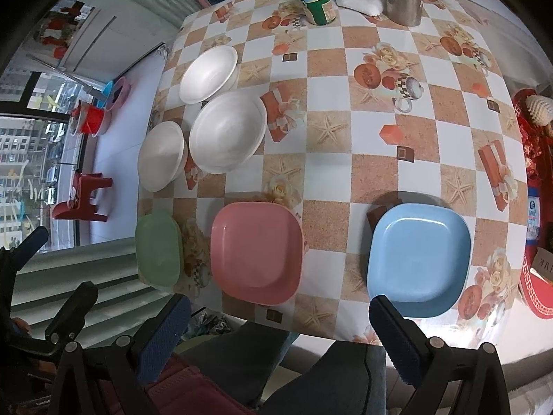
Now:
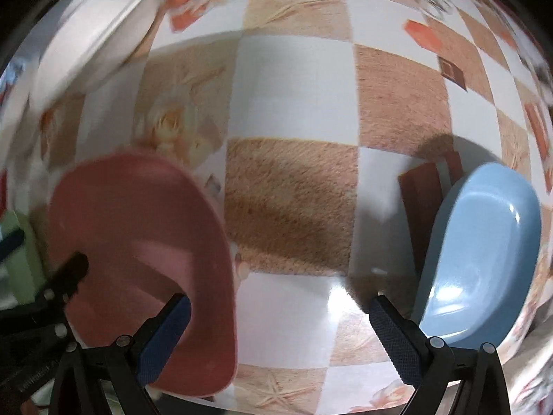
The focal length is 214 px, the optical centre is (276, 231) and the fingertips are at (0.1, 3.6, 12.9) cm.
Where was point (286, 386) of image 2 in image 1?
[319, 310]
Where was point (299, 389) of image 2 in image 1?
[325, 312]
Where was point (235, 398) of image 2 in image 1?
[293, 318]
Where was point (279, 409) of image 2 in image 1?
[314, 329]
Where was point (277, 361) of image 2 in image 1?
[316, 293]
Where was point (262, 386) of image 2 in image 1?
[308, 309]
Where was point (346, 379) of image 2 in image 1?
[349, 311]
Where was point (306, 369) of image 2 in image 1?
[329, 299]
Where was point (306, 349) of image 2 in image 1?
[329, 288]
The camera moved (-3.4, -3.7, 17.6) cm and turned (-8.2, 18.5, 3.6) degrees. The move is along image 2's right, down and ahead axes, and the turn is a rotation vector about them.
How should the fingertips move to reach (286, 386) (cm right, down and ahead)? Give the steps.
Match in image 1: (319, 310)
Lens distortion: too large to triangulate
Depth by eye ≈ 11.8 cm
Right of the camera ≈ 0.7 cm
Down from the camera ≈ 10.6 cm
Offset = (right, down, depth) - fingertips = (0.7, 10.6, 11.8) - (0.1, 3.6, 12.9) = (0.6, 7.0, -1.1) cm
Between the fingers? no
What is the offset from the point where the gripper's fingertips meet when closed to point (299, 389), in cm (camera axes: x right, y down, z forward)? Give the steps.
Match in image 1: (325, 312)
Lens distortion: too large to triangulate
Depth by eye ≈ 11.7 cm
Right of the camera ≈ 1.6 cm
Down from the camera ≈ 10.8 cm
Offset = (right, down, depth) - fingertips = (1.6, 10.8, 11.7) - (0.1, 3.6, 12.9) = (1.5, 7.2, -1.2) cm
Between the fingers? no
